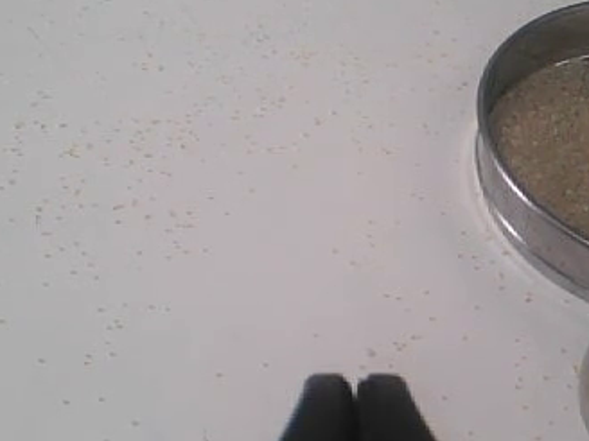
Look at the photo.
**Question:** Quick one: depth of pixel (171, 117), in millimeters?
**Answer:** 519

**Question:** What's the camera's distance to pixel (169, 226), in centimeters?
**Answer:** 46.5

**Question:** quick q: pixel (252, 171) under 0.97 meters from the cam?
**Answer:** Yes.

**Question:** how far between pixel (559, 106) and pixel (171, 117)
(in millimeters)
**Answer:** 229

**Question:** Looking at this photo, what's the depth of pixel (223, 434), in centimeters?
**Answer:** 38.8

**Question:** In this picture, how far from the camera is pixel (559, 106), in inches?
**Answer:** 20.4

